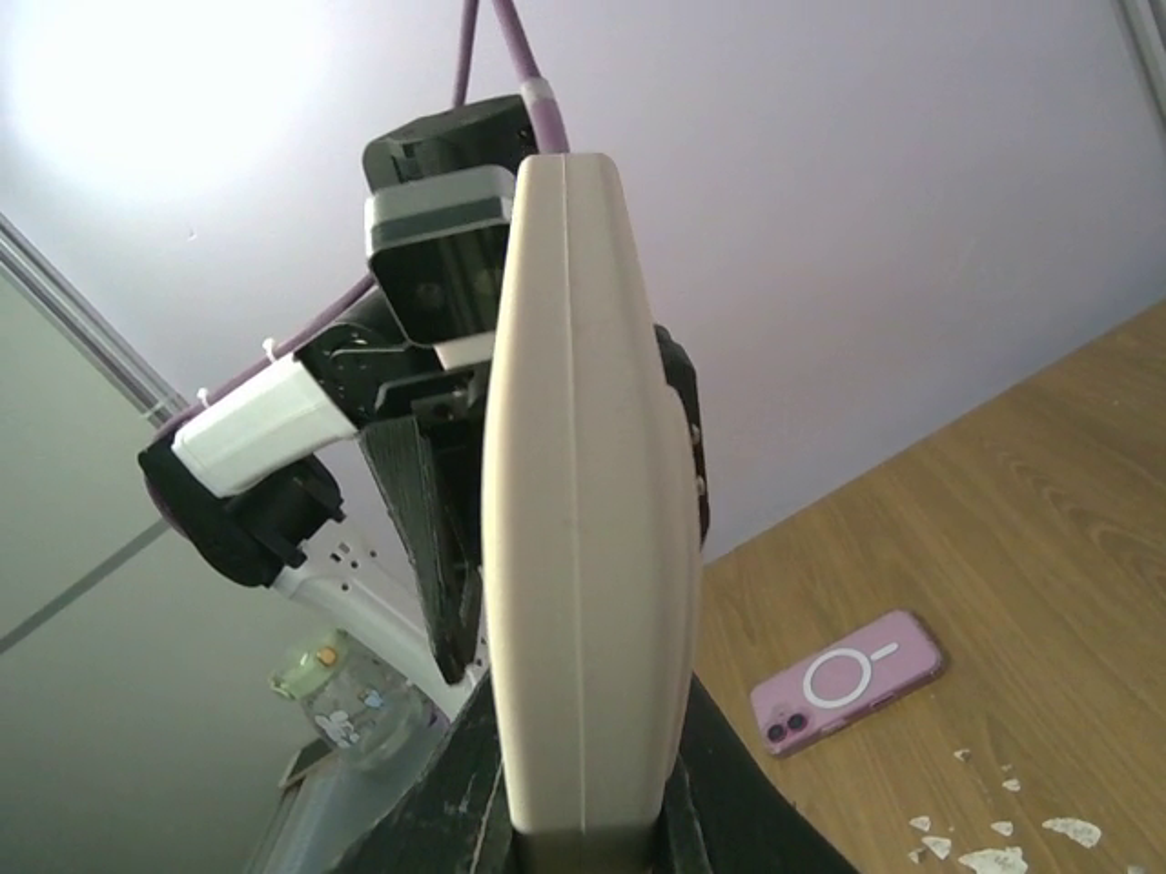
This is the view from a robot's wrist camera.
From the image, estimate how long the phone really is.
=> About 15.0 cm.
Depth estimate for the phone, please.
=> About 54.2 cm.
